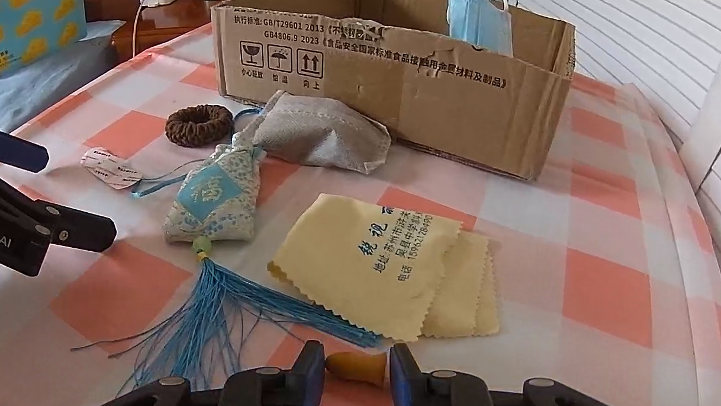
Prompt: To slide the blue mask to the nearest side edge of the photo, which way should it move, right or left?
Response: right

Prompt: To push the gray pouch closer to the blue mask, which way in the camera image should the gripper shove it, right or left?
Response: right

